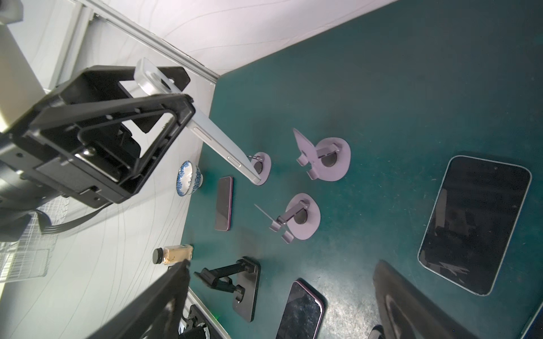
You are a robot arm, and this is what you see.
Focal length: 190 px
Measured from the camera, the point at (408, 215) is 0.284 m away.
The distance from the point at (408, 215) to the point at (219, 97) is 0.717 m.
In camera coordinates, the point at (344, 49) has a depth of 0.421 m.
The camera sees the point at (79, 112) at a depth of 0.122 m.
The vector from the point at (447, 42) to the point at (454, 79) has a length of 0.063 m.
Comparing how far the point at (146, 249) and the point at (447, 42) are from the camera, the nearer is the point at (447, 42).
